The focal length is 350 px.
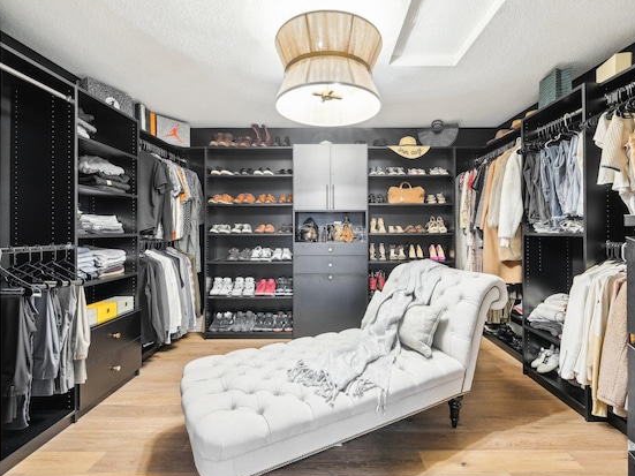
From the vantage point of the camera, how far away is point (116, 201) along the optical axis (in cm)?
295

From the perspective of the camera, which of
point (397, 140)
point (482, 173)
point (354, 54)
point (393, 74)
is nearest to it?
point (354, 54)

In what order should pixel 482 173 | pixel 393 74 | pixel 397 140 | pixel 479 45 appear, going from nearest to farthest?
pixel 479 45 < pixel 393 74 < pixel 482 173 < pixel 397 140

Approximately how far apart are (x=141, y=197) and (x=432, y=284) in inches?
94.5

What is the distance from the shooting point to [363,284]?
12.6ft

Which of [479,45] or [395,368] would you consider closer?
[395,368]

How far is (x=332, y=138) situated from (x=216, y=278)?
2.16 m

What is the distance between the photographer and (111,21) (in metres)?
2.10

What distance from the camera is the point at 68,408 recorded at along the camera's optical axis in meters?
2.21

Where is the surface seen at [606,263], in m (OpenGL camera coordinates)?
(1.77, -0.16, -2.11)

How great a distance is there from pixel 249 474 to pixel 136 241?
2.14 m

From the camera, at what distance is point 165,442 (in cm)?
198

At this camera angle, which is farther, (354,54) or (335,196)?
(335,196)

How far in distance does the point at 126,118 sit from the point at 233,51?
1.06 metres

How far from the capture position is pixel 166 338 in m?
3.20

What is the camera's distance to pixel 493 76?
9.05 feet

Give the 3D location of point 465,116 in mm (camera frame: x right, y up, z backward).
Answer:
(1614, 1323, -3809)

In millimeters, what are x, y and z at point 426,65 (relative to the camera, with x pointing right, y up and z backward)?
(801, 1263, -2553)

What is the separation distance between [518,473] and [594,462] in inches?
17.0

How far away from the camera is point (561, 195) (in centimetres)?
247

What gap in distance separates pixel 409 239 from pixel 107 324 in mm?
3209

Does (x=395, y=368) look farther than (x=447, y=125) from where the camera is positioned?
No

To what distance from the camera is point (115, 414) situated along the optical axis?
7.54 feet
